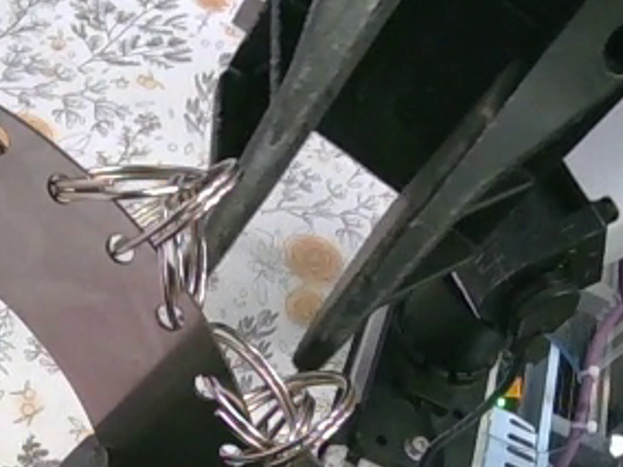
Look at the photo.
point (463, 235) depth value:
204 mm
range to point (25, 235):
117 mm
farthest of point (23, 64) and point (104, 424):
point (23, 64)
real distance point (156, 14) to point (25, 235):
575 mm
spatial distance point (104, 424) to point (91, 126):
467 mm
depth of point (156, 14):
663 mm
sensor-to-point (527, 338) distance:
528 mm
